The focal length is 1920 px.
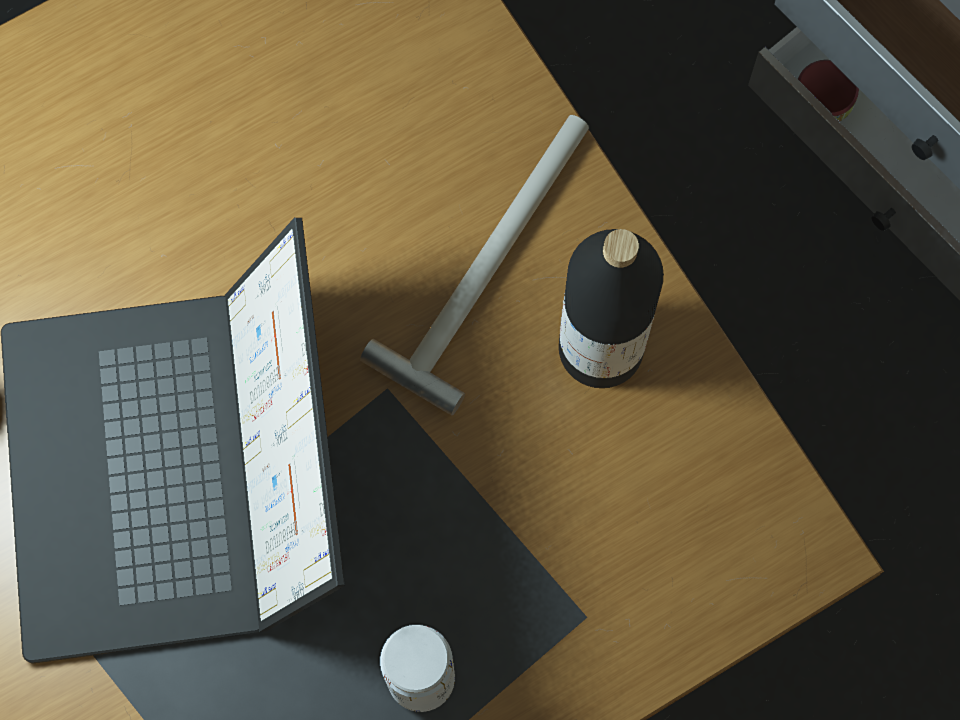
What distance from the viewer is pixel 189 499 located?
192.2 cm

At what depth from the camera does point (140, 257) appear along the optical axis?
2008mm

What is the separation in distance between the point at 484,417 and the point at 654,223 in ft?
2.832

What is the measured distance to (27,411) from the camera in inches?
76.73

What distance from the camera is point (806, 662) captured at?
2571 millimetres

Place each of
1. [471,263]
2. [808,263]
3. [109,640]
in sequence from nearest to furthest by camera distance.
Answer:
[109,640] → [471,263] → [808,263]

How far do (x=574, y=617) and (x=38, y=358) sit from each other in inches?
23.82

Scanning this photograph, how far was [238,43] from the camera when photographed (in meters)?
2.076

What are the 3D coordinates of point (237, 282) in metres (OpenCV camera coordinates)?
(-0.246, -0.078, 1.947)

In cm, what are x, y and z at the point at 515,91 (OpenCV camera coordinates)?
(3.8, -28.8, 205.9)

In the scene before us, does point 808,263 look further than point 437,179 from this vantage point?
Yes

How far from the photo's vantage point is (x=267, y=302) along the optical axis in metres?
1.865

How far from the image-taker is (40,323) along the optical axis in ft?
6.480

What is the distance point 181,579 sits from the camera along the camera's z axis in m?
1.900

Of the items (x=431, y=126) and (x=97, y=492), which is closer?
(x=97, y=492)

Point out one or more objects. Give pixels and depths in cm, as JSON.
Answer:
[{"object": "laptop", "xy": [171, 466], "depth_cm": 193.2}, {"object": "bottle", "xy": [609, 307], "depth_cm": 173.3}]

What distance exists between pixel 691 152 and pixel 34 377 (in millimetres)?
1160

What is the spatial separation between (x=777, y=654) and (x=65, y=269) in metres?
1.119
